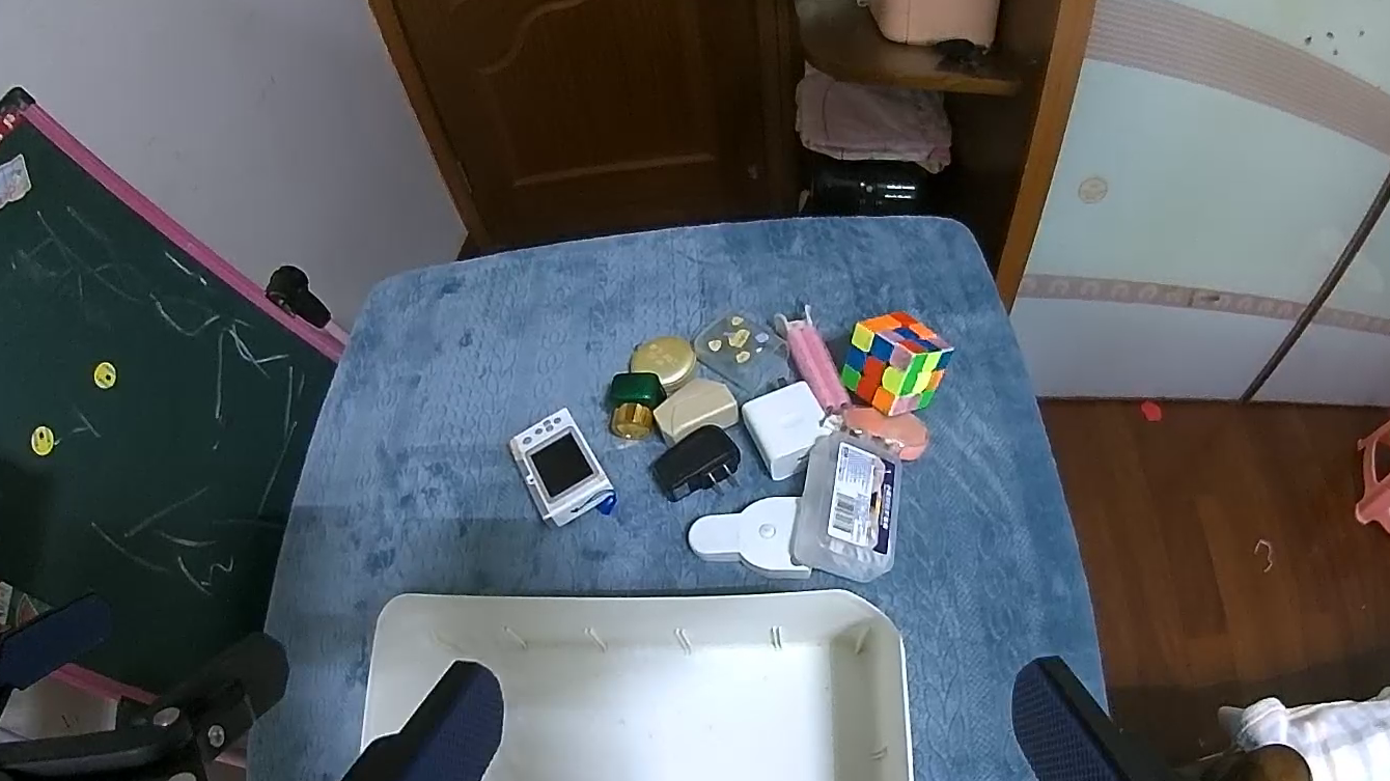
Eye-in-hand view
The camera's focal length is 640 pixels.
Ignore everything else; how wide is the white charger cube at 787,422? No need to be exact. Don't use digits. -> Fifty-five millimetres
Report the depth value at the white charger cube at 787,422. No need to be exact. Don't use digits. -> Four hundred sixty millimetres
